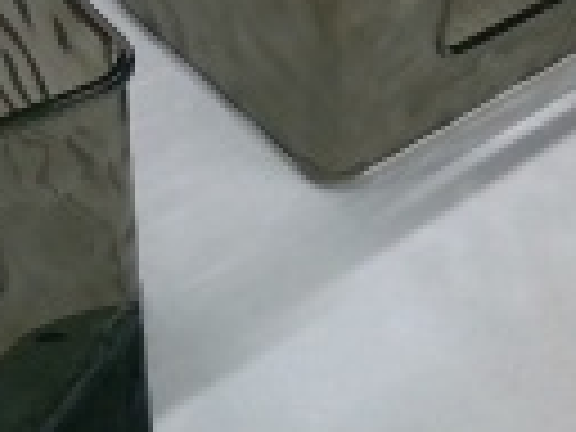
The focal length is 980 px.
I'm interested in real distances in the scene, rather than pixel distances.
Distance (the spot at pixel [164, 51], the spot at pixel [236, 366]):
11.4 cm
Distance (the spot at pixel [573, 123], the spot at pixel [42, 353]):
23.5 cm
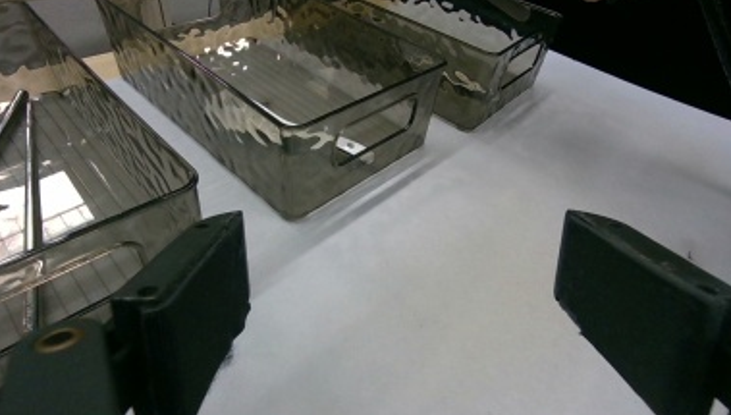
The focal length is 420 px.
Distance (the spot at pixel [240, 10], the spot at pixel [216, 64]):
6.9 cm
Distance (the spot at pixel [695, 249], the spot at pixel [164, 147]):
36.2 cm
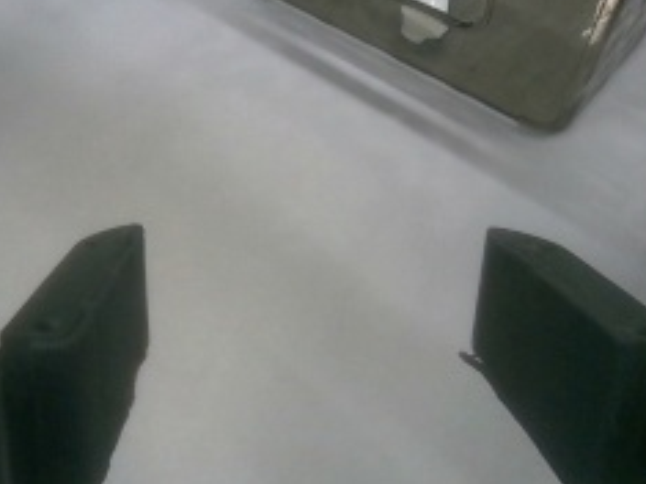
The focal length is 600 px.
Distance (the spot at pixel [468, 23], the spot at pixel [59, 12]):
19.0 cm
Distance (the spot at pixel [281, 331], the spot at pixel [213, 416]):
3.3 cm
